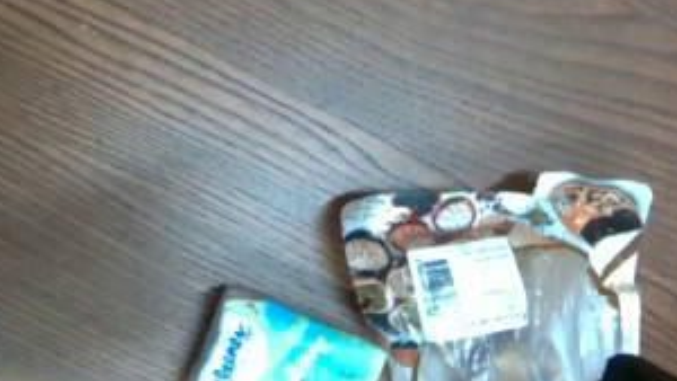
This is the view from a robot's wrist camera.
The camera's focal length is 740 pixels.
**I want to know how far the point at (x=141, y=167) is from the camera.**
32.5 centimetres or so.

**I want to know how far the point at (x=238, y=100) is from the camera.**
33.8 centimetres or so.

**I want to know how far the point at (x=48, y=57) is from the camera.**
31.1 centimetres or so.

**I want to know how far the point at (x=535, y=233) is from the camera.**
35.5 centimetres or so.

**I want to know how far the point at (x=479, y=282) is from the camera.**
33.5 centimetres or so.

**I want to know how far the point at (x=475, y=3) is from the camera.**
37.2 centimetres or so.

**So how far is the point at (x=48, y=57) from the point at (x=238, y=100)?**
About 8.8 centimetres.

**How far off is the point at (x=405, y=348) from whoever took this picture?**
Roughly 34.5 centimetres.

